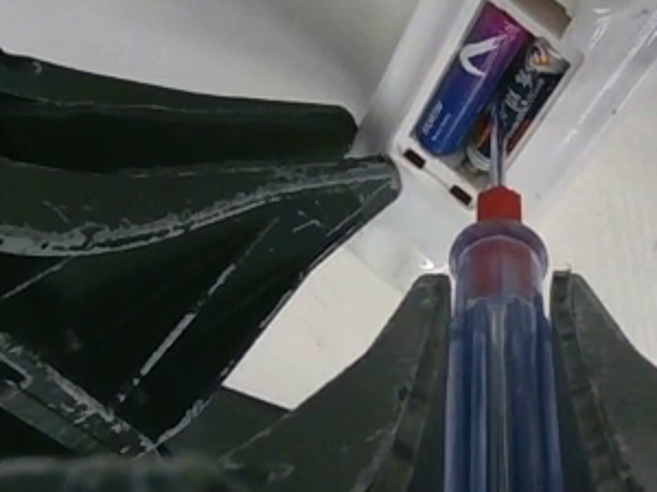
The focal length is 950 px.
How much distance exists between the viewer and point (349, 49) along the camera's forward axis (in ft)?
0.807

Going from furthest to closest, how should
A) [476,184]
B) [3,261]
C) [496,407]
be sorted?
[476,184], [3,261], [496,407]

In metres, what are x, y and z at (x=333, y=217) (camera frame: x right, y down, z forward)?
(0.002, -0.006, 0.211)

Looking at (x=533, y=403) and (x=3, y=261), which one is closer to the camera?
(x=533, y=403)

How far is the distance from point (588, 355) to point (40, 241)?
0.090m

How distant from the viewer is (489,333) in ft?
0.418

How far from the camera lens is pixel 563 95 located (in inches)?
7.38

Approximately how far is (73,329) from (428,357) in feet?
0.285

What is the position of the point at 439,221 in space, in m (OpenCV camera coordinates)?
(0.027, -0.006, 0.228)

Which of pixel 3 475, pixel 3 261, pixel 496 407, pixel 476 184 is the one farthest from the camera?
pixel 476 184

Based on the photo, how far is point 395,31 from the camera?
0.232 metres

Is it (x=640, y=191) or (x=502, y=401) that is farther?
(x=640, y=191)

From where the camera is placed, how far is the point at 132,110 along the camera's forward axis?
0.194 m

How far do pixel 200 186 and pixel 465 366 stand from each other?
79 millimetres

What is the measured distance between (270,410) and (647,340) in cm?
19.1

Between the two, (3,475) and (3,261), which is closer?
(3,475)

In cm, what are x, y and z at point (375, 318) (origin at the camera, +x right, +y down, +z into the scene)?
(1.7, 2.3, 31.4)

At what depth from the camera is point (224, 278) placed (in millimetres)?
199

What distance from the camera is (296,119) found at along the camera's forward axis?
0.217 meters

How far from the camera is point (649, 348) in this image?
0.805ft

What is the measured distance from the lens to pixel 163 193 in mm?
179

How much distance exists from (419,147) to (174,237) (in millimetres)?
62

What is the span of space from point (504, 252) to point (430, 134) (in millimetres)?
72
